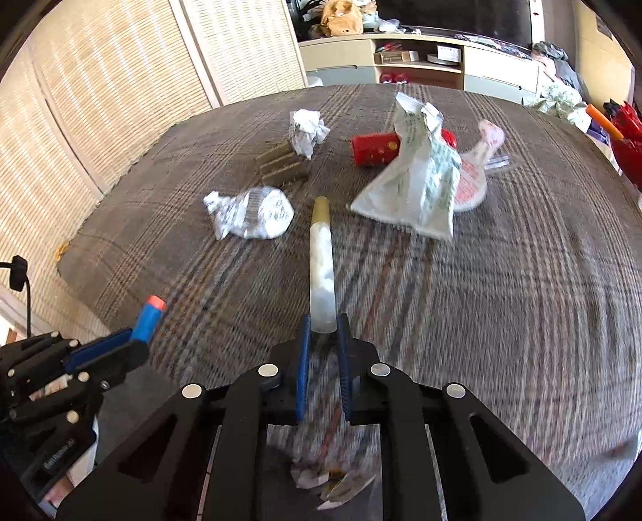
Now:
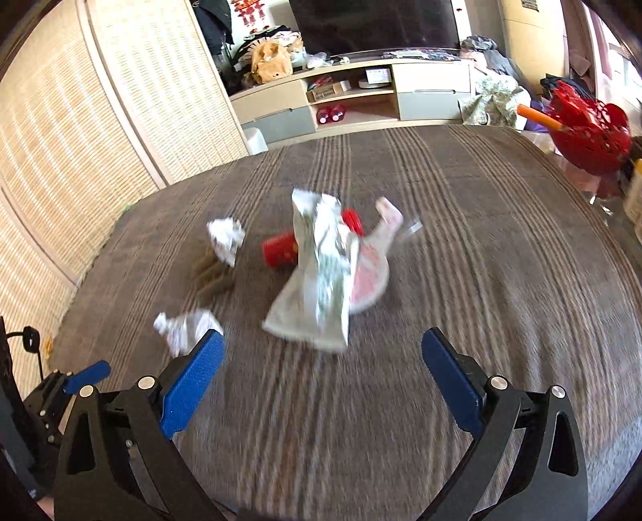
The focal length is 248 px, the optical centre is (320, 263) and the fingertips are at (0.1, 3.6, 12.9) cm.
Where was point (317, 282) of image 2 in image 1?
[427, 166]
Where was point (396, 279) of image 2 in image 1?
[487, 200]
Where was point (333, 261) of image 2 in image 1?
[445, 151]
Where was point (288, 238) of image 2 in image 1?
[385, 135]
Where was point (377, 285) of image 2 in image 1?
[477, 194]
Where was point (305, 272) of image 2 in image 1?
[413, 156]
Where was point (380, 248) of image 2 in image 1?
[478, 164]
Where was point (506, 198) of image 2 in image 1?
[575, 175]
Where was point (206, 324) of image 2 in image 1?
[276, 199]
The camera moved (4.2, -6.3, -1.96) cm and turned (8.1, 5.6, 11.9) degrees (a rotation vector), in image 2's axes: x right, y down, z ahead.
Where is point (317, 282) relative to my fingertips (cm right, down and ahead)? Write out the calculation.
Same point in image 1: (427, 166)
Lens distortion: too large to triangulate
Depth ~ 16.5 cm
Right of the camera = (x - centre x) * depth / focal length = (317 - 320) * 16.5 / 248 = -0.2 cm
Down from the camera = (y - centre y) * depth / focal length = (282 - 263) * 16.5 / 248 = 1.3 cm
From the fingertips = (right, down, depth) - fingertips = (-0.2, 1.3, 16.5) - (0.1, 3.6, 12.9) = (-0.3, -2.3, 3.6) cm
Is that point where the fingertips would close? no
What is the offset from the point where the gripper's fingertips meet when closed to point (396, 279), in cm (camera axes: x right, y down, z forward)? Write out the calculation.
Same point in image 1: (487, 200)
Lens distortion: too large to triangulate
Depth ~ 19.6 cm
Right of the camera ~ 6.2 cm
Down from the camera ~ 1.3 cm
From the fingertips = (right, down, depth) - fingertips = (6.2, 1.3, 19.6) - (0.1, 3.6, 12.9) = (6.1, -2.3, 6.7) cm
Is that point where the fingertips would close? no
